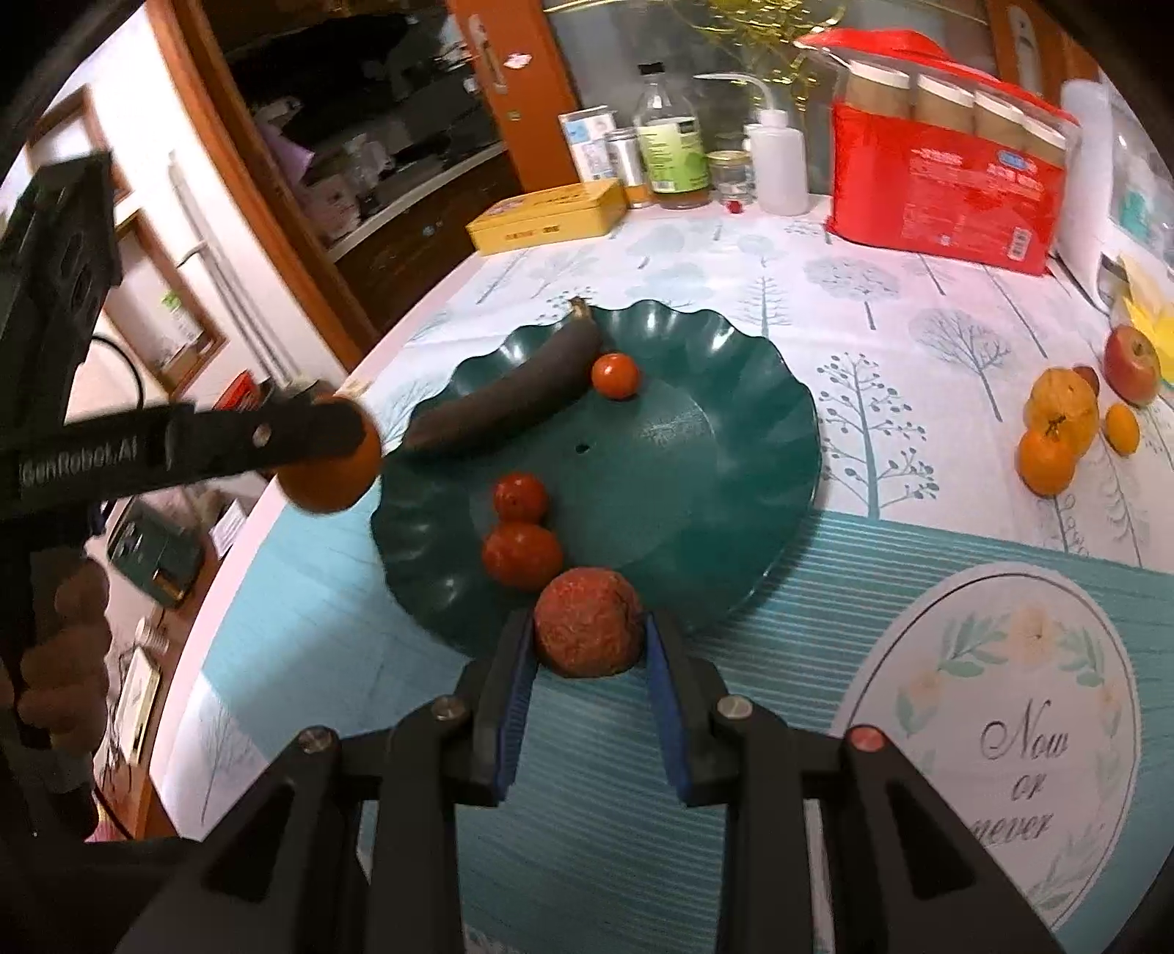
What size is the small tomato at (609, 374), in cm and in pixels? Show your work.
Physical span ≈ 2.8 cm
Edge pixels: (591, 370), (639, 382)
Apparent span = √((639 - 591)² + (382 - 370)²) = 49 px
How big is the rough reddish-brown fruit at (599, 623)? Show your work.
Physical span ≈ 2.6 cm
Edge pixels: (533, 623), (643, 623)
Apparent span = 643 - 533 = 110 px
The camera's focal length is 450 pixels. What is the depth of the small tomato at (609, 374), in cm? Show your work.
Depth = focal length · physical span / apparent span = 450 · 2.8 / 49 = 25.7 cm
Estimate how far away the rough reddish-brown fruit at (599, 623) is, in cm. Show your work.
Depth = focal length · physical span / apparent span = 450 · 2.6 / 110 = 10.6 cm
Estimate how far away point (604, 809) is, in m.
0.144
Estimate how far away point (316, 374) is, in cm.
117.3
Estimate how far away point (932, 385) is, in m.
0.212
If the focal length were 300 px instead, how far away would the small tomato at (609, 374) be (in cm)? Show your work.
Depth = focal length · physical span / apparent span = 300 · 2.8 / 49 = 17.1 cm
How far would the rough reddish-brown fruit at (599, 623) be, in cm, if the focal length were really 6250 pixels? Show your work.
Depth = focal length · physical span / apparent span = 6250 · 2.6 / 110 = 147.7 cm
